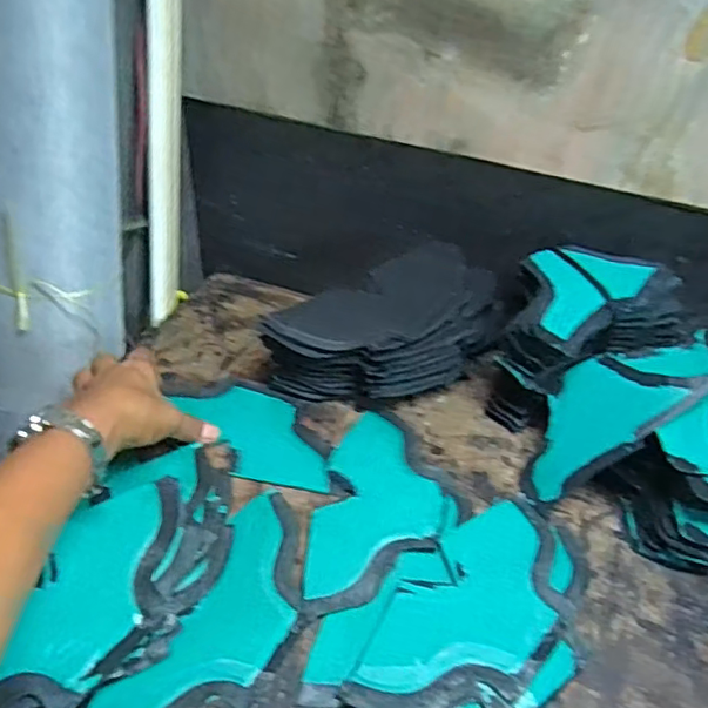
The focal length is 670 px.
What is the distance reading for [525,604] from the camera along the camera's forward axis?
41.8 cm

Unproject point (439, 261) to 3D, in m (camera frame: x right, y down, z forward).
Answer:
(0.076, -0.082, 0.605)

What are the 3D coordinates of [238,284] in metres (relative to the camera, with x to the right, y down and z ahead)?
(-0.122, -0.073, 0.713)

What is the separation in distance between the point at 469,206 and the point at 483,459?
238mm

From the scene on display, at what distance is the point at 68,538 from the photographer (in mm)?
411

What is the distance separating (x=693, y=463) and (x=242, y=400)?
33.8cm

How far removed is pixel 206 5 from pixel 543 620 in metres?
0.583

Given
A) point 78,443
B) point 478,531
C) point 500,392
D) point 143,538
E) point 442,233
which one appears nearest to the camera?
point 78,443

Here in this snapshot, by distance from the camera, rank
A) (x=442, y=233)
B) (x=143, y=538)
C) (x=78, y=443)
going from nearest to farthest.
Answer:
(x=78, y=443), (x=143, y=538), (x=442, y=233)

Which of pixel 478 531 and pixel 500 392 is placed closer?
pixel 478 531

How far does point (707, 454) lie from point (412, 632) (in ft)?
0.718

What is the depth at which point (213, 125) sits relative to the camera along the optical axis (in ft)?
2.178

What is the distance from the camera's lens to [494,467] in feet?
1.709

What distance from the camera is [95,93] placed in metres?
0.489

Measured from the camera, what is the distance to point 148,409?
44.3cm

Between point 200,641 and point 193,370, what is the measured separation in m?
0.258

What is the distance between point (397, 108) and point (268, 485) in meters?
0.347

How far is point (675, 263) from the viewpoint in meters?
0.557

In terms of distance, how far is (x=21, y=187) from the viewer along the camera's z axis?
1.583ft

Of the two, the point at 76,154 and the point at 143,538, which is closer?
the point at 143,538

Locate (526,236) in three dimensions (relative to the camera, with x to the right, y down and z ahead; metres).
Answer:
(0.154, -0.105, 0.615)

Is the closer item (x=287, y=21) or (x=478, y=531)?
(x=478, y=531)

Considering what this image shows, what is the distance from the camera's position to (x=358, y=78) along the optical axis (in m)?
0.604
